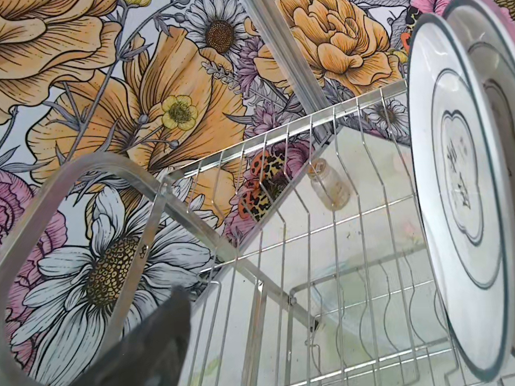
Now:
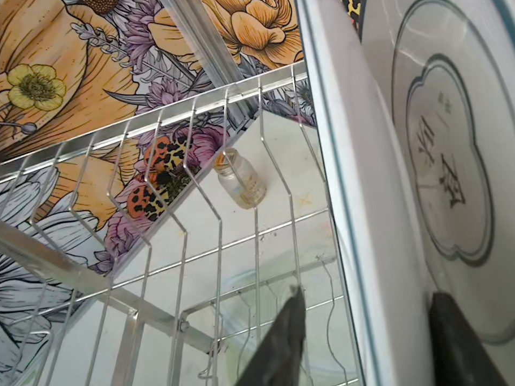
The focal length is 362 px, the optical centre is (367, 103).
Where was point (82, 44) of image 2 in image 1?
[208, 78]
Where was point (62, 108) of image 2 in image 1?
[195, 128]
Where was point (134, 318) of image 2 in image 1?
[260, 289]
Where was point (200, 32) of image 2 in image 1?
[292, 62]
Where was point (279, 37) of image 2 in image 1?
[358, 63]
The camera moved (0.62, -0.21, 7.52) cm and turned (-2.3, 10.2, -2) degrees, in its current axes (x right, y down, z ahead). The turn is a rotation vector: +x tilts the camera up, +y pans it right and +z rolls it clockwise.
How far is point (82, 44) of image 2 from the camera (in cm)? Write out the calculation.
Same point in image 1: (208, 78)
Lens distortion: small
With the camera's turn undone = (208, 78) rotated by (2.3, -10.2, 2) degrees = (124, 53)
Shift in x = 124 - 82 = 42 px
Pixels from centre = 124 - 367 = -243 px
Depth = (focal length * move right - pixels from centre * move ahead) / shift = (362 * 0.62 - (-243) * 7.52) / 42 = (224.44 - (-1827.36)) / 42 = 2051.8 / 42 = 48.9 cm
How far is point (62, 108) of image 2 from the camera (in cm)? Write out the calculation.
Same point in image 1: (195, 128)
Lens distortion: small
With the camera's turn undone = (195, 128) rotated by (2.3, -10.2, 2) degrees = (107, 107)
Shift in x = 107 - 62 = 45 px
Pixels from centre = 107 - 367 = -260 px
Depth = (focal length * move right - pixels from centre * move ahead) / shift = (362 * 0.62 - (-260) * 7.52) / 45 = (224.44 - (-1955.2)) / 45 = 2179.64 / 45 = 48.4 cm
